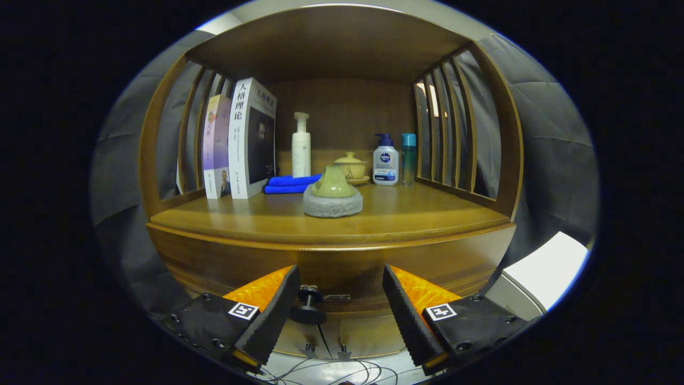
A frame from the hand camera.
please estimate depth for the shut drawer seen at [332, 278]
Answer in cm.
14.6
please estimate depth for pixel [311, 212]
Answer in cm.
19.5
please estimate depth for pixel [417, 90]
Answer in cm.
39.1
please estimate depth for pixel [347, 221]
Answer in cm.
18.3
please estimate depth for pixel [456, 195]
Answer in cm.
29.4
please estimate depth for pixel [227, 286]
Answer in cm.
14.6
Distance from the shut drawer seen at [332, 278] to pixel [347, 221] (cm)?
7.0
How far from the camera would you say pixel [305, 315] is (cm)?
11.2
